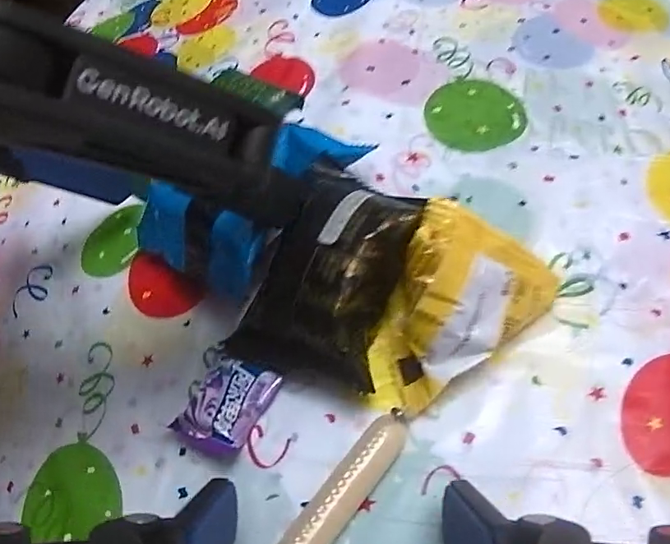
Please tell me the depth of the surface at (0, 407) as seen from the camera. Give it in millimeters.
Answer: approx. 217 mm
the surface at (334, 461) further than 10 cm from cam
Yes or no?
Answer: yes
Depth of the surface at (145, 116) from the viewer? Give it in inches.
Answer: approx. 4.5 in
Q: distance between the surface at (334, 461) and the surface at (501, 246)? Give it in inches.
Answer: approx. 3.3 in
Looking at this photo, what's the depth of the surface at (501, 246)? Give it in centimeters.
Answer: approx. 18.1 cm
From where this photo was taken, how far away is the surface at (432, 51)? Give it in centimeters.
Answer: approx. 29.8 cm
